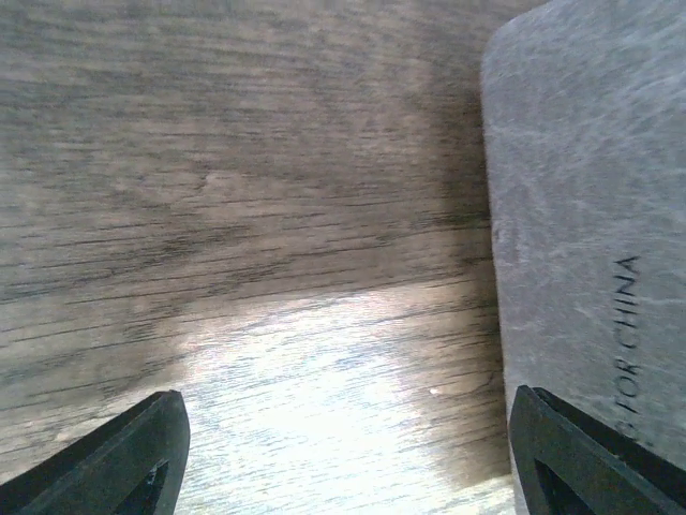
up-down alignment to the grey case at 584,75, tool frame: Up: 7.0 cm.
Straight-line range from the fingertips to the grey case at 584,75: 8.2 cm.
